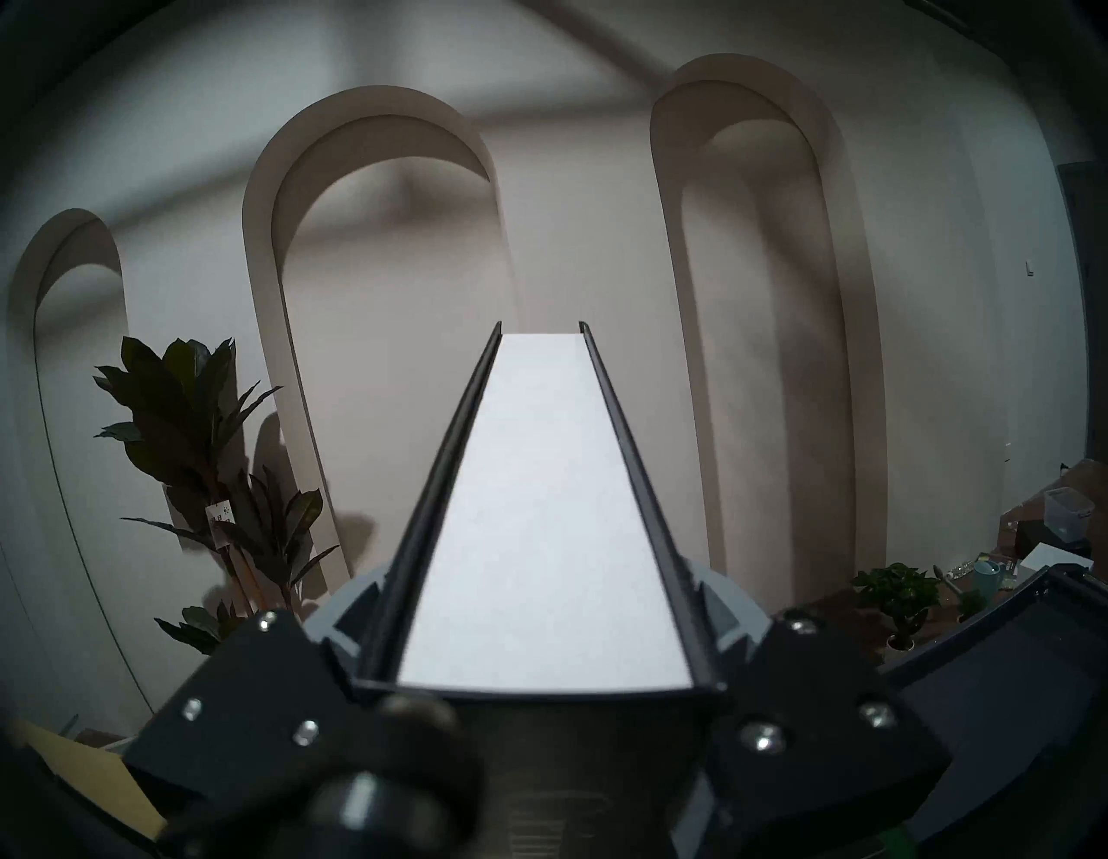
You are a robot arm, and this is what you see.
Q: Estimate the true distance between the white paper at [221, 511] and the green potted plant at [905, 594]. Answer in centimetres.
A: 223.8
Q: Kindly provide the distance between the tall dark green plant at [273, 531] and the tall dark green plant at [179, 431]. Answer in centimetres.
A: 41.2
